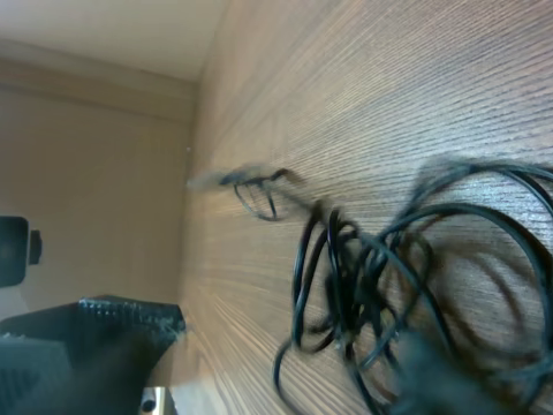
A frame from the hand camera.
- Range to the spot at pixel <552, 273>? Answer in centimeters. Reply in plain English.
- I'd say 12.6 centimeters.
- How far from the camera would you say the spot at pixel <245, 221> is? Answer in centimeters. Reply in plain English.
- About 45.6 centimeters from the camera.
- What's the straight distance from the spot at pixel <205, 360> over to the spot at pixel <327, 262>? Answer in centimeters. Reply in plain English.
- Somewhere around 40.6 centimeters.
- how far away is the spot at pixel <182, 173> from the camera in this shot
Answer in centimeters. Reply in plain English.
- I'd estimate 94.8 centimeters.
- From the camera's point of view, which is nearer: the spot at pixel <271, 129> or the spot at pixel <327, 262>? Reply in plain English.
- Going with the spot at pixel <327, 262>.
